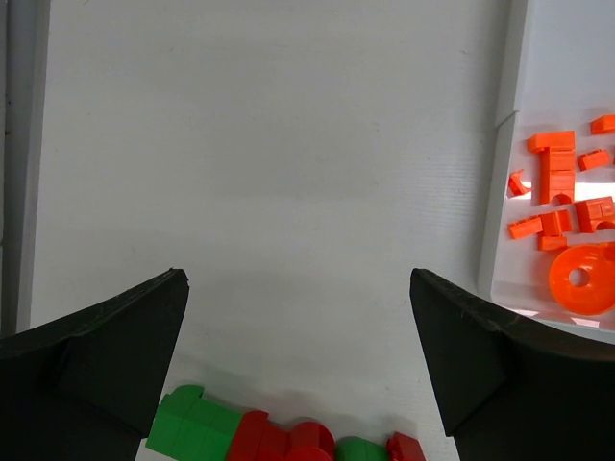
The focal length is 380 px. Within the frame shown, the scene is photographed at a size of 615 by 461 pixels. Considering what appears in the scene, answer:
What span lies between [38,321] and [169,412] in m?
0.179

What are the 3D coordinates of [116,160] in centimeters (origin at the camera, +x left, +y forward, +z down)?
(17.2, 33.2, -6.7)

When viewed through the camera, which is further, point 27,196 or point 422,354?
point 27,196

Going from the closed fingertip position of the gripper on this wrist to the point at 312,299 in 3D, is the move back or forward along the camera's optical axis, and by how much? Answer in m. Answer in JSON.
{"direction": "forward", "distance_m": 0.152}

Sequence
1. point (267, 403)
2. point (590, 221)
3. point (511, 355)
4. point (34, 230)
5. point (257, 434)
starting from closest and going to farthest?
point (511, 355), point (590, 221), point (257, 434), point (267, 403), point (34, 230)

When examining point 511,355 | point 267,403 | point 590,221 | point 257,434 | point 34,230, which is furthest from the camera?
point 34,230

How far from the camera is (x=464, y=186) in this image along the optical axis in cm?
28.0

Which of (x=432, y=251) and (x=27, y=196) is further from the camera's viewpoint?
(x=27, y=196)

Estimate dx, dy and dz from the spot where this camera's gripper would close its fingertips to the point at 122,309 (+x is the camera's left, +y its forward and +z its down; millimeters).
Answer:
(45, -47, 4)

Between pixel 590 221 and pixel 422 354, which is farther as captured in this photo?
pixel 422 354

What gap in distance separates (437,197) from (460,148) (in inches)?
1.58

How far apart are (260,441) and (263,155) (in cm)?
21.8

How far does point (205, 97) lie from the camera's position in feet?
1.038

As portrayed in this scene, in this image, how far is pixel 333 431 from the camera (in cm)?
29.9

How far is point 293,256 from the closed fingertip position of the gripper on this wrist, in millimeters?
154

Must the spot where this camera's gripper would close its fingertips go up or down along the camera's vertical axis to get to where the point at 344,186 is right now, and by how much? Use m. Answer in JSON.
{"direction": "up", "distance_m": 0.055}

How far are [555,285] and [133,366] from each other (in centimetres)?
26.0

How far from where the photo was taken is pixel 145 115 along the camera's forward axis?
326 millimetres

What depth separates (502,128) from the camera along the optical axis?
0.265 metres

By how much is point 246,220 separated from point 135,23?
0.203 metres

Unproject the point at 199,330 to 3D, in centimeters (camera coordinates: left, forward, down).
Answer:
(9.4, 31.9, 8.1)

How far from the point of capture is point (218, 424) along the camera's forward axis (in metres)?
0.271

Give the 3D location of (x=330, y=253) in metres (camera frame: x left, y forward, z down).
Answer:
(-0.016, 0.299, 0.014)

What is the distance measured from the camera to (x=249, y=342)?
0.311m

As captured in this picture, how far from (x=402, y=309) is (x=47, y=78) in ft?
1.238

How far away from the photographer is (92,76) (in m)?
0.335

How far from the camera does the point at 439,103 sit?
0.283 meters
